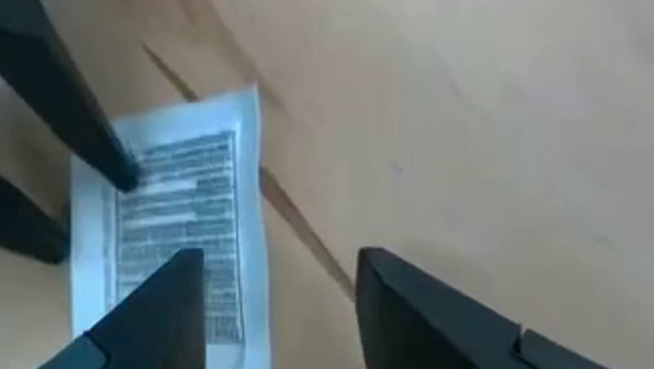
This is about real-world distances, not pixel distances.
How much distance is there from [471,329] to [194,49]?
9.0cm

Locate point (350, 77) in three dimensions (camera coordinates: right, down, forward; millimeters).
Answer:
(4, -21, 130)

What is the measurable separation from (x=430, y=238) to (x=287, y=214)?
28mm

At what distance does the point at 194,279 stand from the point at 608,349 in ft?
0.221

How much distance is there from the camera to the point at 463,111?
0.123m

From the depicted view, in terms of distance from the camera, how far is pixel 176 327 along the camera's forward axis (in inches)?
2.99

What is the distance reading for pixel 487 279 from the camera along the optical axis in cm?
11.9

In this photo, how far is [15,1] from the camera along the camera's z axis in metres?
0.117

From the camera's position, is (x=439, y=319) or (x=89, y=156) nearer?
(x=439, y=319)

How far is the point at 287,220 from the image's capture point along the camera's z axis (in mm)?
131

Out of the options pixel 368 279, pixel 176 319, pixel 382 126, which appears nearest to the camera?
pixel 176 319

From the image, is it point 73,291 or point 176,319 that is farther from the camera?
point 73,291

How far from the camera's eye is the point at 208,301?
0.440 ft

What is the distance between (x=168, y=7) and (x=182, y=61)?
0.046 ft

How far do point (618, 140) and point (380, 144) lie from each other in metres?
0.039

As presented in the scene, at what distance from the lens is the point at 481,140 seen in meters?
0.122

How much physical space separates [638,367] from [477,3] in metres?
0.067

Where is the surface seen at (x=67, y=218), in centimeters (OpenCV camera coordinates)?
(-6.1, 0.8, 14.8)

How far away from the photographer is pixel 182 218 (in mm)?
138

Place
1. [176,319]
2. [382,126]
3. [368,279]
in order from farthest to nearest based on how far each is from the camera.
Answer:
[382,126] > [368,279] > [176,319]

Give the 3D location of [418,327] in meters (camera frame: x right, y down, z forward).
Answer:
(0.011, 0.018, 0.084)

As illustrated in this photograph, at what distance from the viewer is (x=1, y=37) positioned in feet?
0.382
